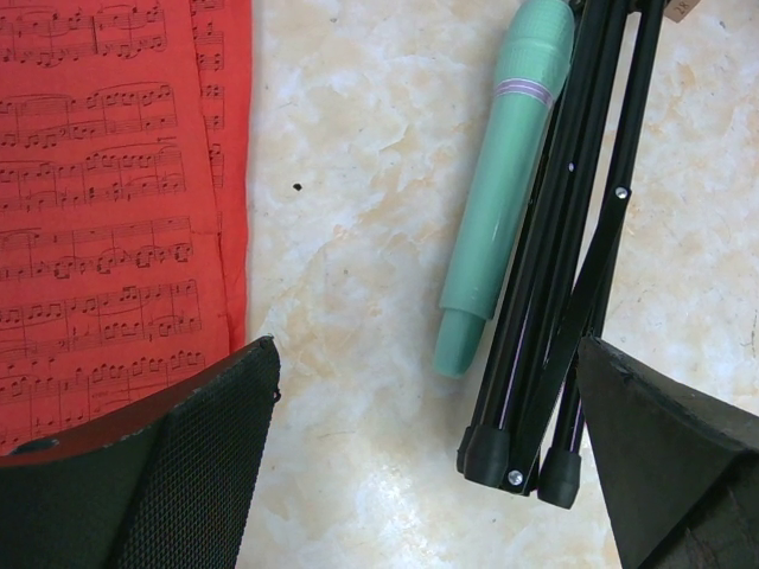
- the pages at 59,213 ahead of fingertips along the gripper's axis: 5.0 inches
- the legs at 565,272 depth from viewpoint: 9.9 inches
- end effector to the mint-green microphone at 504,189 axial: 5.7 inches
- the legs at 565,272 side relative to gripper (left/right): right
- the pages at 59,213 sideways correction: left by 7.9 inches
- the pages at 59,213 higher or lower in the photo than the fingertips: higher
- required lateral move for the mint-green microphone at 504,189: right
